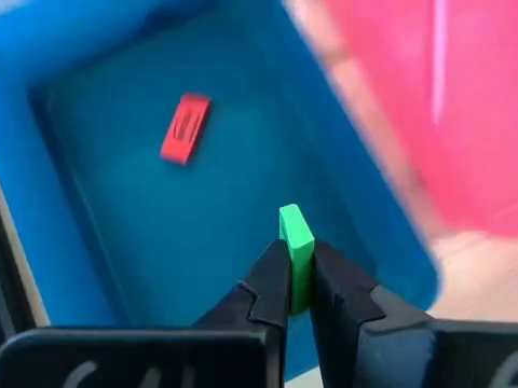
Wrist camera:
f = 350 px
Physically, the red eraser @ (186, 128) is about five centimetres in length.
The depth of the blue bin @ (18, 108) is twenty-three centimetres.
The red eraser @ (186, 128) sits twenty-four centimetres from the camera.
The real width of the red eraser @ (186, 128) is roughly two centimetres.
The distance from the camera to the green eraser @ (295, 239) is nine centimetres.
